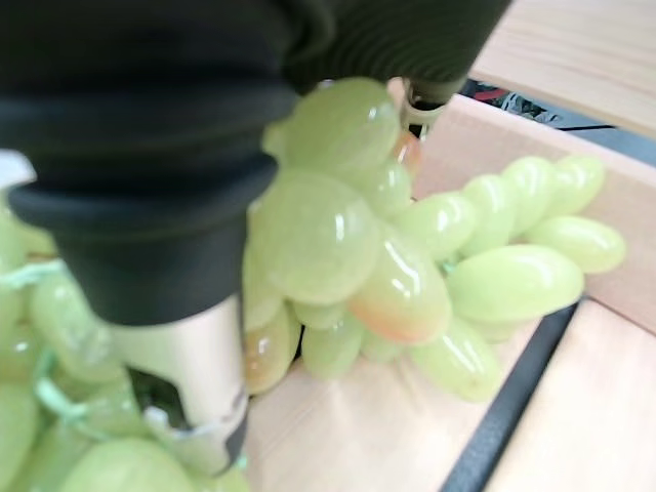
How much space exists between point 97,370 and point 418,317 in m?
0.08

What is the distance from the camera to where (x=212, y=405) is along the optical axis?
0.206 feet

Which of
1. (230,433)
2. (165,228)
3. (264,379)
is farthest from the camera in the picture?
(264,379)

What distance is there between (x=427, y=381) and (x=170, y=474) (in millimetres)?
91

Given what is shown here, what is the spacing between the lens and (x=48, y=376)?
7.8 centimetres

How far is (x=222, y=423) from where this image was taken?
66 millimetres

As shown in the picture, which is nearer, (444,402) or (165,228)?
(165,228)

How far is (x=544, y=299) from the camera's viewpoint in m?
0.09

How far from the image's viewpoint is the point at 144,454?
6.7cm

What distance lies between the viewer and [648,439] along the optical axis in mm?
106

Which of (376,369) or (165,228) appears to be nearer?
(165,228)

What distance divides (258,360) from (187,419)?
0.03 m

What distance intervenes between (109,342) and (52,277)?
2.1 centimetres

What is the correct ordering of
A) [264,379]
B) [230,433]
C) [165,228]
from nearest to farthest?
[165,228], [230,433], [264,379]

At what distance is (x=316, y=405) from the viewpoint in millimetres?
122

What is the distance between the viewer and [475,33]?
0.225 ft

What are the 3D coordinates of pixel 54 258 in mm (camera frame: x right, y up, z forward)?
(-66, 1, 83)

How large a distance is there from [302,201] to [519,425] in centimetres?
11.0

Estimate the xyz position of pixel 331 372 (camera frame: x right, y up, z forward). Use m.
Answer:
(0.006, -0.038, 0.112)

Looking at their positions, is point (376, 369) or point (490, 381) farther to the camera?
point (376, 369)

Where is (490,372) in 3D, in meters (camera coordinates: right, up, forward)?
(0.050, -0.031, 0.093)

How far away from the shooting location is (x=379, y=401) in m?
0.12

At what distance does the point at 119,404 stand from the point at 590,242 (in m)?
0.15
